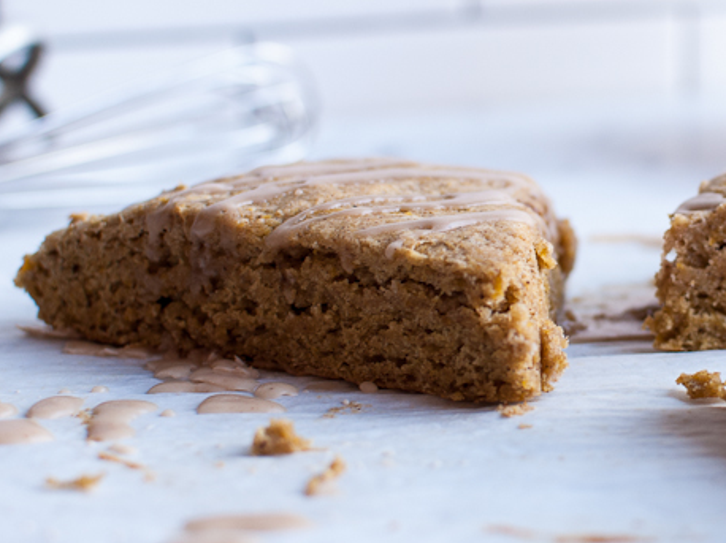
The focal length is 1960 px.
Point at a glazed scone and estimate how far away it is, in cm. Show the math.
Pixel: (330, 277)
Endpoints: (26, 263), (563, 287)
Size in the image = sqrt((563 - 26)^2 + (287 - 263)^2) = 538 px
Actual size ≈ 9.5 cm
Depth = focal length * actual size / size in the image = 1960 * 9.5 / 538 = 34.6 cm
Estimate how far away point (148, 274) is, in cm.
35.6
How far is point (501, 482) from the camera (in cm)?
30.4
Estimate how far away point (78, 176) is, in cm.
44.5
